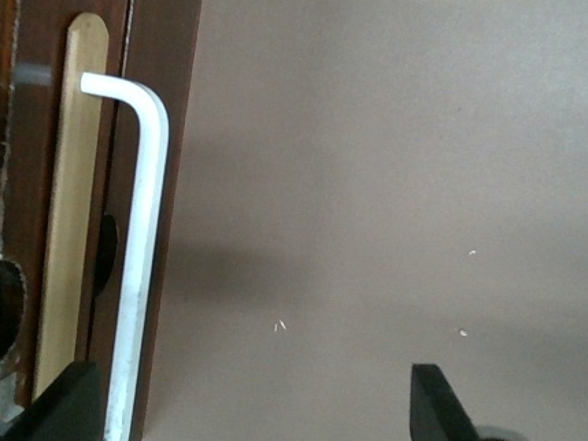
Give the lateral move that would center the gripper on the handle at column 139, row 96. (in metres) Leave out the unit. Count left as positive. +0.04
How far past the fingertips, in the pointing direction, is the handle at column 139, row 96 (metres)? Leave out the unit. 0.03
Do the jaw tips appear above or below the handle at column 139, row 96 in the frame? below
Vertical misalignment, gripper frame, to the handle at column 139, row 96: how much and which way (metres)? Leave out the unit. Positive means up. +0.09
